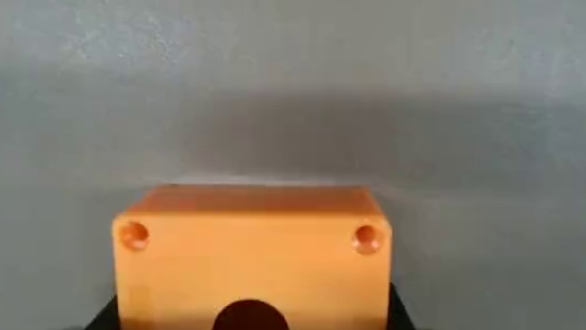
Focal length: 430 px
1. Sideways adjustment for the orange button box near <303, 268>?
14 millimetres to the right
